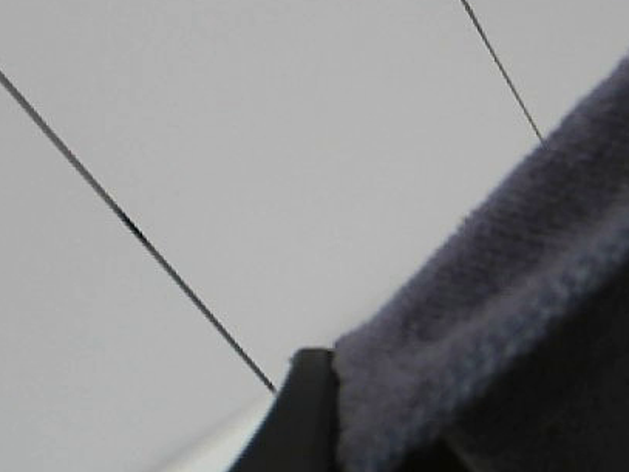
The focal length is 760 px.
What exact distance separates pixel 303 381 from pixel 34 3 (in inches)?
25.55

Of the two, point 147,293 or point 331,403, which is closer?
point 331,403

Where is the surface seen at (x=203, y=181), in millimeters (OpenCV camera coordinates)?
(-109, -53, 749)

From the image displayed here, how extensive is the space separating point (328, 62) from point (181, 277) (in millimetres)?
260

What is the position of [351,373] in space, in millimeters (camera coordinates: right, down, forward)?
(5, 19, 106)

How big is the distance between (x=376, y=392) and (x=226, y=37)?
0.657 m

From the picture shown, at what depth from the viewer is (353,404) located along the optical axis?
3.87 inches

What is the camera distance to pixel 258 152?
2.483 ft

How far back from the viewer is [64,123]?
27.48 inches

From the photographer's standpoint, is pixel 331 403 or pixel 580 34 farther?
pixel 580 34

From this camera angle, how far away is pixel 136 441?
80.8 cm

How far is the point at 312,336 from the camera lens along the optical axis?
830 millimetres

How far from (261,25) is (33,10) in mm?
201

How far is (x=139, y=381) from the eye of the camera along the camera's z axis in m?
0.789

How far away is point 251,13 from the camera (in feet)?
2.345

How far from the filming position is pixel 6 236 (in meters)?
0.713

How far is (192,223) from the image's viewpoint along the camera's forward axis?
758 millimetres

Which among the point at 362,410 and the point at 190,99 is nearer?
the point at 362,410

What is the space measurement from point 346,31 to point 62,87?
272 mm

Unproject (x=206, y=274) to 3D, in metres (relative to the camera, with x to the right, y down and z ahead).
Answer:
(-0.109, 0.039, 0.777)

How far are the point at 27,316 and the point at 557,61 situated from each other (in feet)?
1.966
